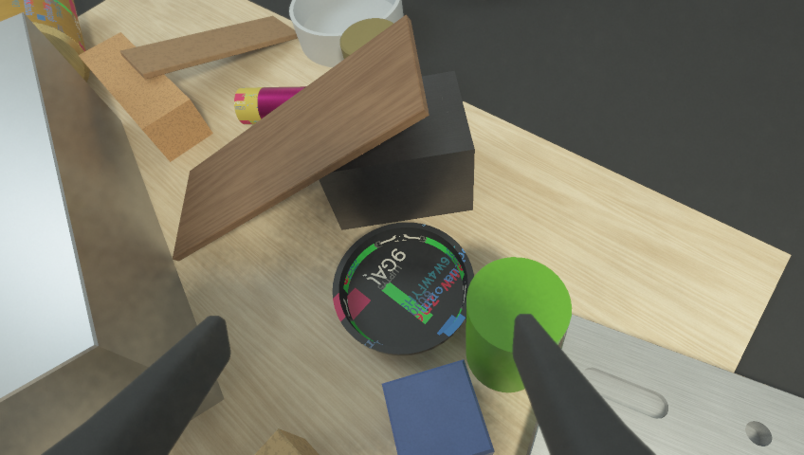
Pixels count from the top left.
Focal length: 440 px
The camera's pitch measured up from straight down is 32 deg.
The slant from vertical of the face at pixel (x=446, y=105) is 90 deg.
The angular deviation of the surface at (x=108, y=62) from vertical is 90 deg.
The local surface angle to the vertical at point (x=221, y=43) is 73 deg.
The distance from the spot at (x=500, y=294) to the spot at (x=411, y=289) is 3 inches.
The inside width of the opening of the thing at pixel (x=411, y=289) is 3 inches.
